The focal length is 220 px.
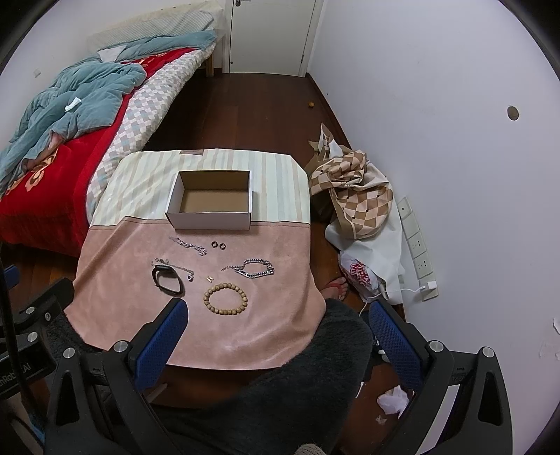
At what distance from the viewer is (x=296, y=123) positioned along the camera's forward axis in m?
1.46

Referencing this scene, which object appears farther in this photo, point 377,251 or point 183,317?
point 377,251

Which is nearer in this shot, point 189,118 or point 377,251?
point 377,251

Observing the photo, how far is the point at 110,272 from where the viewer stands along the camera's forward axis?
0.38 metres

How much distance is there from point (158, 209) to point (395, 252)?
843mm

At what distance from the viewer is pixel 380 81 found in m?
0.83

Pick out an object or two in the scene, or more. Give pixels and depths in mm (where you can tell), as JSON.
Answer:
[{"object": "wooden bead bracelet", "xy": [225, 299]}, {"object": "chunky silver chain bracelet", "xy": [255, 268]}, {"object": "black band", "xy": [167, 279]}, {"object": "plastic bag", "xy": [360, 276], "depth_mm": 764}]

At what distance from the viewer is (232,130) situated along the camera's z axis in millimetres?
1322

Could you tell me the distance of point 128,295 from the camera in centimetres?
36.8

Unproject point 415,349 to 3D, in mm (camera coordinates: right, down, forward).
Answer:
(55, 45, 65)

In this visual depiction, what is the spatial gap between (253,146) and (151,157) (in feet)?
2.71

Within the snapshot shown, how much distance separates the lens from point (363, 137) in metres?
1.12

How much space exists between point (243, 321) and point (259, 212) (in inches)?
9.90

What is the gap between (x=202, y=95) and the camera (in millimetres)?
1527

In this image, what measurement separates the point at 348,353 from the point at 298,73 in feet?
8.55

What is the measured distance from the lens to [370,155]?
3.497ft

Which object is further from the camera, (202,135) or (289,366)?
(202,135)

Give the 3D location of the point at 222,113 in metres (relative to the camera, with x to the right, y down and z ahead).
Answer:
(-0.425, -0.947, 1.409)
